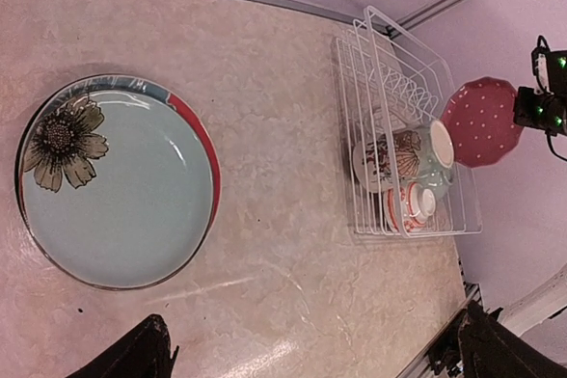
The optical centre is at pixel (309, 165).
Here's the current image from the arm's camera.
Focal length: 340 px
how far away is the mug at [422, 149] from the gripper's fingertips in x, y and z? use inches and camera axes x right, y down, z forward, measuring from the fingertips.
(6.2, -2.9, 14.4)
